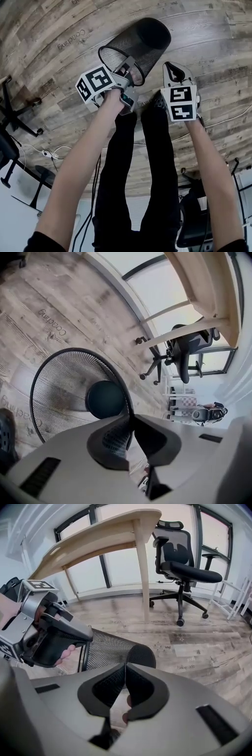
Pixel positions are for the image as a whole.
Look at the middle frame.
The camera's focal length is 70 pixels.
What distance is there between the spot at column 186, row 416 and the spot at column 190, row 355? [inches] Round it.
62 inches

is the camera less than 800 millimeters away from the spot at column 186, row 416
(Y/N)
N

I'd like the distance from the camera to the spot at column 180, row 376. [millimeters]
603 millimeters

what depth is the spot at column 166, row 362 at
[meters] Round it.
0.74 meters

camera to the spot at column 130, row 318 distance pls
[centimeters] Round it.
69 centimeters

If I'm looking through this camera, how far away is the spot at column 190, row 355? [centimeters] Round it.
124 centimeters

